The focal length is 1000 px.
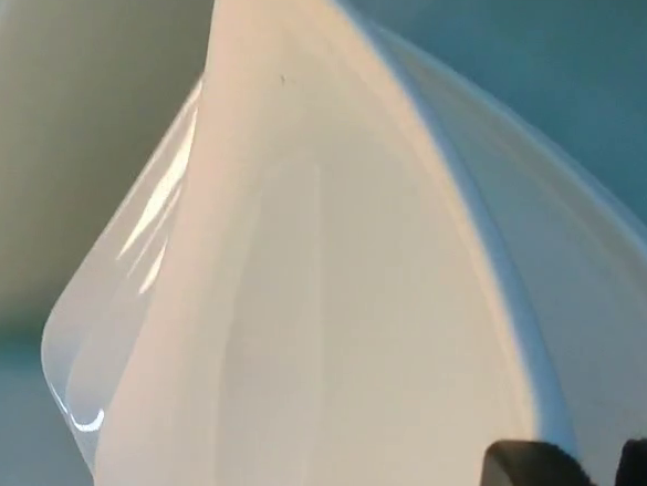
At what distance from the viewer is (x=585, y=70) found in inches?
15.57

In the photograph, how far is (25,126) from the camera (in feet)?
1.460

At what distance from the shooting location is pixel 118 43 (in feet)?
1.460

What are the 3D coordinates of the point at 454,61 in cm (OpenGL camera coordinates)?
(5.4, 7.6, -43.5)

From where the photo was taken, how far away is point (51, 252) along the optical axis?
0.499 m

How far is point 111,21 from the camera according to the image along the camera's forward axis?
436mm

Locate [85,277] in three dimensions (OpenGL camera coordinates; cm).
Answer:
(-11.6, -1.7, -47.8)

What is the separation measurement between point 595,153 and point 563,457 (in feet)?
0.945

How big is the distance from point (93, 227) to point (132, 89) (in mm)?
81

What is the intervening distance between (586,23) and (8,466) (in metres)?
0.326

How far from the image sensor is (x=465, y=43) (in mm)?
432

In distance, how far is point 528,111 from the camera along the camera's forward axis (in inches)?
16.10

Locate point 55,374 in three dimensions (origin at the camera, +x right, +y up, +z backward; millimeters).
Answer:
(-135, -67, -494)

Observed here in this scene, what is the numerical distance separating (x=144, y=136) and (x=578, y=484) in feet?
1.315

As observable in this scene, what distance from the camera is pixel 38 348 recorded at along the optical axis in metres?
0.520

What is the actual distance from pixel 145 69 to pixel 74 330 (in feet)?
0.436

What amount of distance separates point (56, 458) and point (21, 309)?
0.082m

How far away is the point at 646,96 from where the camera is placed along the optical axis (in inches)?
14.91
